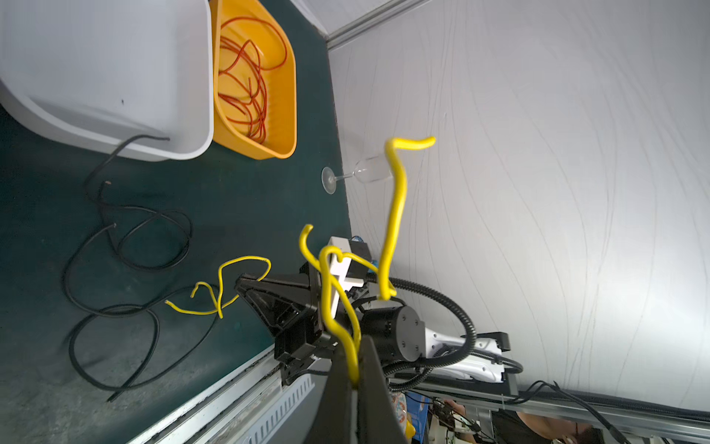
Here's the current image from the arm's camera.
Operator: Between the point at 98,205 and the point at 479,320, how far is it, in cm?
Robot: 76.0 cm.
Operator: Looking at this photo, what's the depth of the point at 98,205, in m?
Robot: 0.255 m.
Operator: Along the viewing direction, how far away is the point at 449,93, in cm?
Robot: 66.9 cm.
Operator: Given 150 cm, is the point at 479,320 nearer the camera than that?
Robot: Yep.
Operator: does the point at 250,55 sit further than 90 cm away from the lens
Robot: Nope.
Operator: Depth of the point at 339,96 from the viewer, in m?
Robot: 0.819 m.
